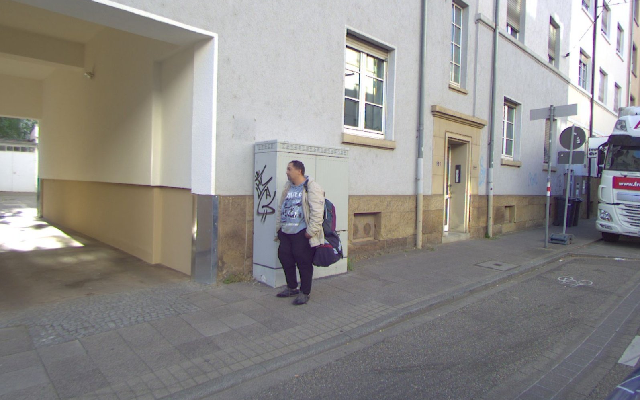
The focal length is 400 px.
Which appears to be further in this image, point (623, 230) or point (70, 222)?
point (623, 230)

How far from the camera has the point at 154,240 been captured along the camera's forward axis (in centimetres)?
627

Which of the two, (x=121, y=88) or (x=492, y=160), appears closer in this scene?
(x=121, y=88)

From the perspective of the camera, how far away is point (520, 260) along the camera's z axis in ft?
24.9

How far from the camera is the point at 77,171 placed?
30.4 ft

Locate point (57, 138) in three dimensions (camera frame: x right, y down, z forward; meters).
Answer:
(-7.14, -1.62, 10.64)

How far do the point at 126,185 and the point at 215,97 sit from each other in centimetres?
319

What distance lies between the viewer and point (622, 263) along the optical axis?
26.1 ft

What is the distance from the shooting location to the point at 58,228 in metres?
9.61

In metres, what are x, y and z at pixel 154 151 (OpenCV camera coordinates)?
(-2.59, -0.73, 6.14)

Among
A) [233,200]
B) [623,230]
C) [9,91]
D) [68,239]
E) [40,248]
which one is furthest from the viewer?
[9,91]

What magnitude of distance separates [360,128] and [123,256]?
4666mm

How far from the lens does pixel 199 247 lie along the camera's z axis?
5.16 meters

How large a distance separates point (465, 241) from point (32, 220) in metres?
11.8

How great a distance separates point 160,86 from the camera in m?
6.14

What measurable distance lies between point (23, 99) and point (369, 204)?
37.1ft

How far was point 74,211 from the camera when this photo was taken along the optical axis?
970cm

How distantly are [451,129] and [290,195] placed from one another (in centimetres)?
594

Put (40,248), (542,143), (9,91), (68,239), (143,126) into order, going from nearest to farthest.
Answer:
(143,126), (40,248), (68,239), (9,91), (542,143)

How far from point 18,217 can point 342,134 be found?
36.3 feet

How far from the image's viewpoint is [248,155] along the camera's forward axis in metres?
5.44

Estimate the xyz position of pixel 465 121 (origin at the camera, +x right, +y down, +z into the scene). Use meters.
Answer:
(3.55, -1.86, 9.77)

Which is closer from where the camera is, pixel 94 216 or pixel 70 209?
pixel 94 216
